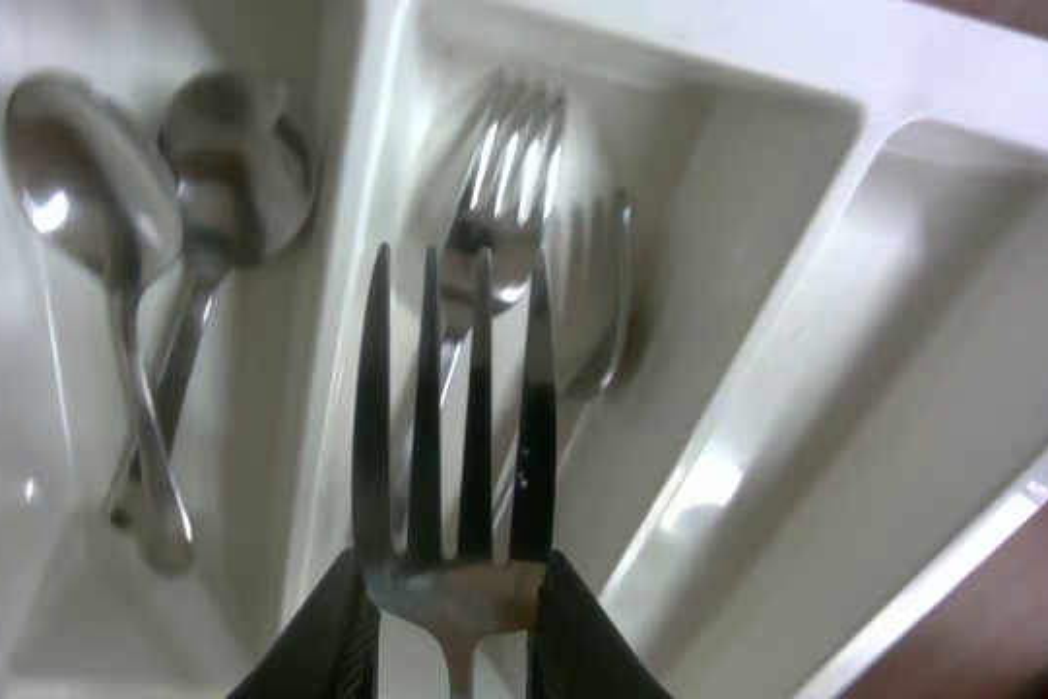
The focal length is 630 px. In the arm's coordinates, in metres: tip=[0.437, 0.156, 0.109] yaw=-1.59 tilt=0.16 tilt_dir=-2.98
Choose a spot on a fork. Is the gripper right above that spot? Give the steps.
Fork: at (466, 595)
Where the gripper would land: (445, 578)
Error right in the image ≈ 0.003 m
Error up in the image ≈ 0.001 m
Image right, in the arm's axes = (cos(yaw), sin(yaw)) = (cos(-1.59), sin(-1.59)) = (-0.019, -1.000)
Image up, in the arm's axes = (-sin(yaw), cos(yaw)) = (1.000, -0.019)
Move = error right · image right + error up · image up = 0.003 · (-0.019, -1.000) + 0.001 · (1.000, -0.019) = (0.001, -0.003) m
New position = tip + move = (0.437, 0.156) + (0.001, -0.003) = (0.438, 0.153) m
Length of the move = √(0.001² + (-0.003)²) = 0.003 m
Lined up (within 0.02 m)? 0.003 < 0.02, so yes
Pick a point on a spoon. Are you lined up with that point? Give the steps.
Spoon: at (92, 181)
Where the gripper would land: (445, 578)
Error right in the image ≈ -0.086 m
Error up in the image ≈ 0.030 m
Image right, in the arm's axes = (cos(yaw), sin(yaw)) = (cos(-1.59), sin(-1.59)) = (-0.019, -1.000)
Image up, in the arm's axes = (-sin(yaw), cos(yaw)) = (1.000, -0.019)
Move = error right · image right + error up · image up = -0.086 · (-0.019, -1.000) + 0.030 · (1.000, -0.019) = (0.032, 0.085) m
New position = tip + move = (0.437, 0.156) + (0.032, 0.085) = (0.469, 0.241) m
Length of the move = √(0.032² + 0.085²) = 0.091 m
Lined up (within 0.02 m)? 0.091 ≥ 0.02, so no
